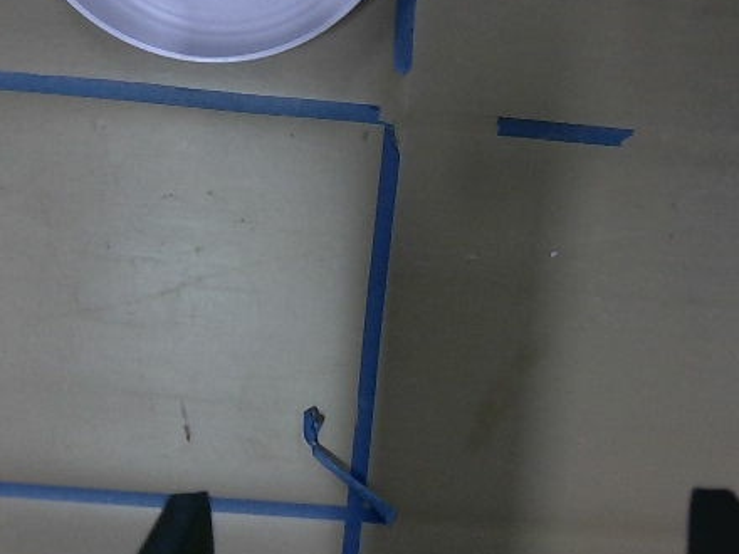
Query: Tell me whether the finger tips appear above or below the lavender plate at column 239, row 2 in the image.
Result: Below
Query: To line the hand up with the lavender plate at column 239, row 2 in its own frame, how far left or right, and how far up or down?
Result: Left by 9.2 centimeters; up by 14.3 centimeters
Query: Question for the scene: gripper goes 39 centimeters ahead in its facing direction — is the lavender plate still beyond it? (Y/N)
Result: N
